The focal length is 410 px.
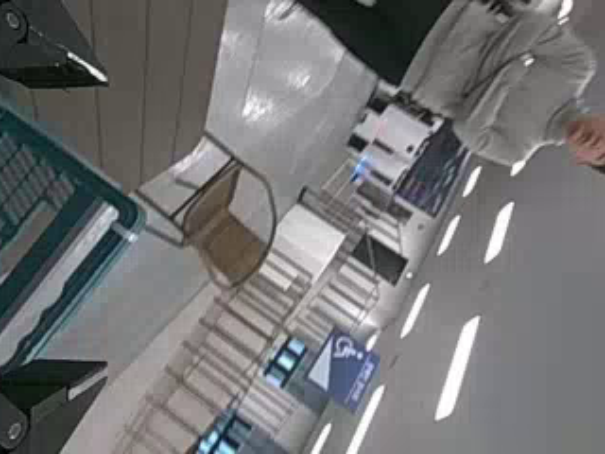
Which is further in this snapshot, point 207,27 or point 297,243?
point 297,243

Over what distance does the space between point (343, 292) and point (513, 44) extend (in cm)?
584.3

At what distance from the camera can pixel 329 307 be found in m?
6.87

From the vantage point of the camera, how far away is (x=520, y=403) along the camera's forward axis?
9.257 feet

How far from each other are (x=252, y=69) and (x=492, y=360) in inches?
117.72

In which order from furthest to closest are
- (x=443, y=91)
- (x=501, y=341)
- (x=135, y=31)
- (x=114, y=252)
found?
1. (x=501, y=341)
2. (x=443, y=91)
3. (x=135, y=31)
4. (x=114, y=252)

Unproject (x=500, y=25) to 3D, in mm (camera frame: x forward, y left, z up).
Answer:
(1381, -663, 678)

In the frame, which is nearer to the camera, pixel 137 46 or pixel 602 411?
pixel 137 46

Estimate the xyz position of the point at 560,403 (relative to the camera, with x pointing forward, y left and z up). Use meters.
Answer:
(2.503, -1.588, -1.093)

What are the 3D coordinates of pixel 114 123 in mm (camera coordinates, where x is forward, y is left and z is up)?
(592, 273, 150)

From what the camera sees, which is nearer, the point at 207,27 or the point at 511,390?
the point at 207,27

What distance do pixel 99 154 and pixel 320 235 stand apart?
498.5 centimetres

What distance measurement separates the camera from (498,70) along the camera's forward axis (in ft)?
4.46

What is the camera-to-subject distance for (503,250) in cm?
441.5

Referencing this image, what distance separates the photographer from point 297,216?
558.3cm

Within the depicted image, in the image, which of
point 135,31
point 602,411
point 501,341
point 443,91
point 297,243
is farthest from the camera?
point 297,243

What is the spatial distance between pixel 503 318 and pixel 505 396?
81.9cm

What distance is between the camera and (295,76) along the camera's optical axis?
3.12 metres

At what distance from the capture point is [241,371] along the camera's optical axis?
16.816ft

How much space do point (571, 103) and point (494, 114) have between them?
26.5cm

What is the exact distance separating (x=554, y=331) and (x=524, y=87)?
7.288ft

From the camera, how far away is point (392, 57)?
148.1 centimetres

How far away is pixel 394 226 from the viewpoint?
7.21m
